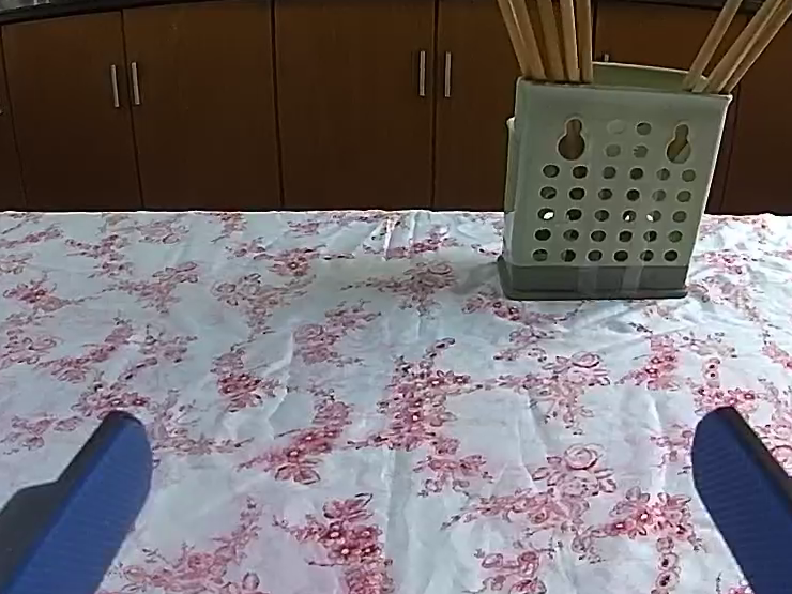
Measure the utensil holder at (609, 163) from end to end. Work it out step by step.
Physical size ~ 15.7 cm
Edges: (606, 297), (622, 64)
Size in pixels = sqrt((622 - 606)**2 + (297 - 64)**2) = 234 px
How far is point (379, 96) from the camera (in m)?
1.55
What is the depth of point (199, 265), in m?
0.46
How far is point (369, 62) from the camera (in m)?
1.51
